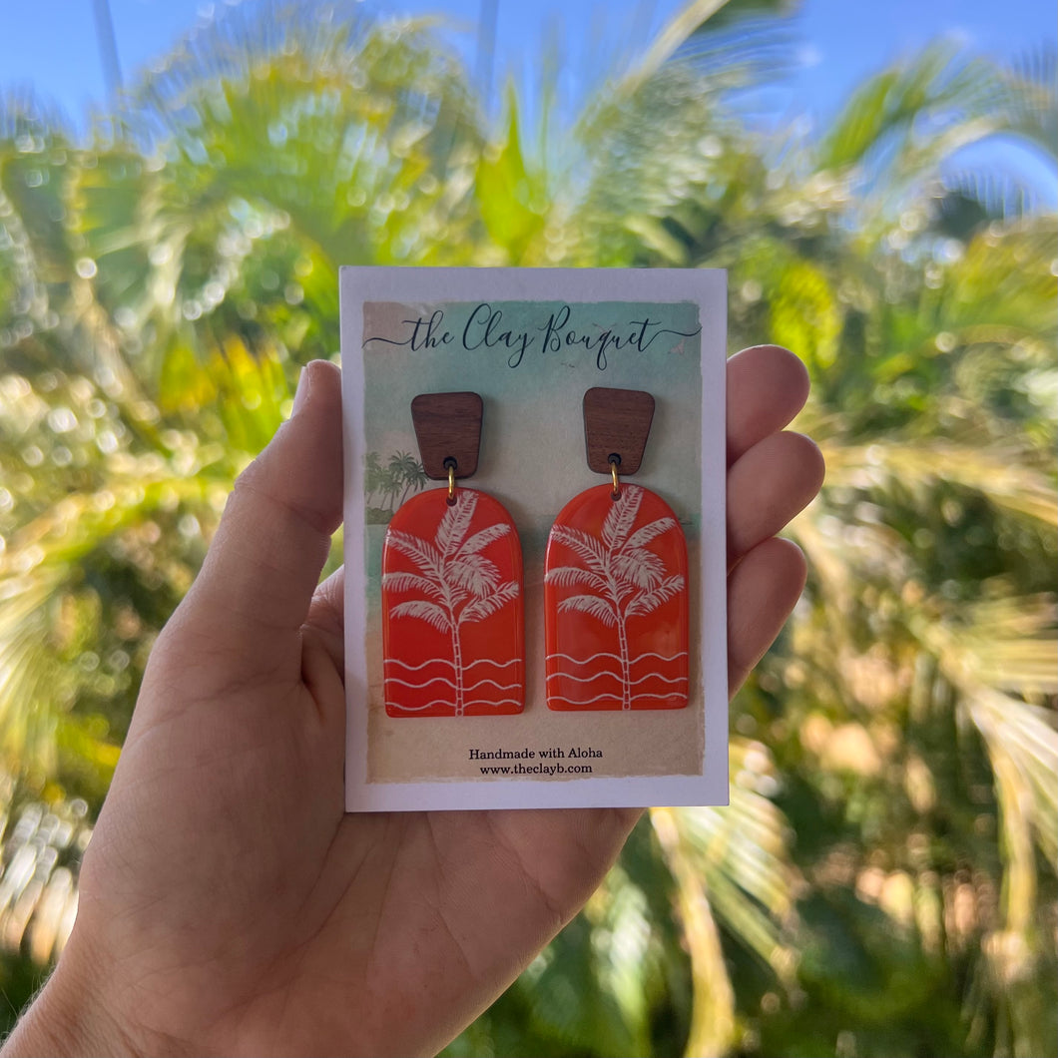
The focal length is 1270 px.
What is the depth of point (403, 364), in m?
0.208
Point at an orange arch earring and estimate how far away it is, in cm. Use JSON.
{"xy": [617, 578], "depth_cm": 21.0}
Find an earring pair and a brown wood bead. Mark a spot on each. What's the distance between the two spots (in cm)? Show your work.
Earring pair: pixel (579, 578), depth ≈ 21.0 cm
Brown wood bead: pixel (447, 432), depth ≈ 20.7 cm
Difference across the image ≈ 3.2 cm
Depth difference = 21.0 - 20.7 = 0.3 cm
Straight-line distance = sqrt(difference across the image^2 + depth difference^2) = sqrt(3.2^2 + 0.3^2) = 3.2 cm
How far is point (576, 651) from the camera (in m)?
0.209
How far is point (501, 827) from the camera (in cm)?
21.1
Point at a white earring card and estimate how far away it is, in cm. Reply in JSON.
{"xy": [578, 601], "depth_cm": 21.0}
